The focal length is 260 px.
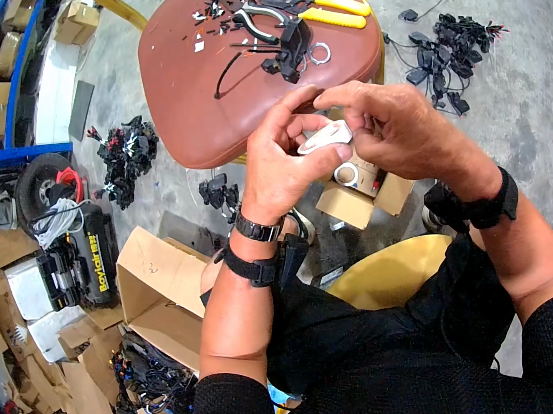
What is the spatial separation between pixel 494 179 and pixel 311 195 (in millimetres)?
614

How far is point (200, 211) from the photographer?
957 mm

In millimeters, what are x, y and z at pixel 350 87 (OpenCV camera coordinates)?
(59, -101, 193)

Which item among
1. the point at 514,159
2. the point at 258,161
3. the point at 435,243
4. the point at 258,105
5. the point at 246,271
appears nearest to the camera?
the point at 258,161

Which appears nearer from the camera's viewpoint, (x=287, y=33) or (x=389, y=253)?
(x=287, y=33)

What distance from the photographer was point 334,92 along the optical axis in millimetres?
205

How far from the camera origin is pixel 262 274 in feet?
0.938

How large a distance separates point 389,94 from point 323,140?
0.106 m

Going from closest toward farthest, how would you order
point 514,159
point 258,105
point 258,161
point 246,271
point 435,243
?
point 258,161 < point 246,271 < point 258,105 < point 435,243 < point 514,159

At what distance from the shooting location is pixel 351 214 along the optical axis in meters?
0.637

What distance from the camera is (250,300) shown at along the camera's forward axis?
0.288 metres

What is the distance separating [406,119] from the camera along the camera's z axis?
17.7 cm

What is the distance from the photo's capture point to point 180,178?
3.109ft

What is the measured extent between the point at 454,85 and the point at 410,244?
20.40 inches

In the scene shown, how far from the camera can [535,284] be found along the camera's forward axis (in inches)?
6.40

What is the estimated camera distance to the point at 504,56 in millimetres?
480

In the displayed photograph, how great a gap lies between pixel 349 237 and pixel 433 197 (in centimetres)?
54.2

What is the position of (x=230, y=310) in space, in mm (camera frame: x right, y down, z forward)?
(-59, 123, 288)

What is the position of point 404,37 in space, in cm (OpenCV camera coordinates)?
(36.8, -53.2, 59.1)

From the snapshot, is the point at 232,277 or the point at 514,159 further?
the point at 514,159

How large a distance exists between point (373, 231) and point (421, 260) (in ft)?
0.936

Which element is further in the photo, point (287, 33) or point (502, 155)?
point (502, 155)

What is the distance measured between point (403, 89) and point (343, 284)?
45.7 cm
